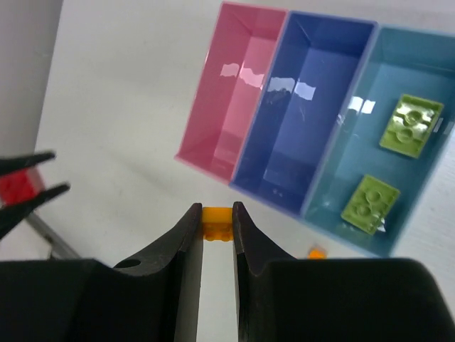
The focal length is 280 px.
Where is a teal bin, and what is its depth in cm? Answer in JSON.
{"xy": [398, 64], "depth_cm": 25.8}
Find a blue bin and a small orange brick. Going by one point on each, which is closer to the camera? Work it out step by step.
Blue bin: pixel (306, 107), depth ≈ 30.4 cm
Small orange brick: pixel (217, 219), depth ≈ 13.1 cm
Comparison: 13.1 < 30.4
Closer to the camera: small orange brick
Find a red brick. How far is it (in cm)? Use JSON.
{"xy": [18, 187], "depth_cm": 16.3}
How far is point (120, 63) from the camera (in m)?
0.45
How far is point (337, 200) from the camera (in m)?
0.29
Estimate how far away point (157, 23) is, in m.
0.41
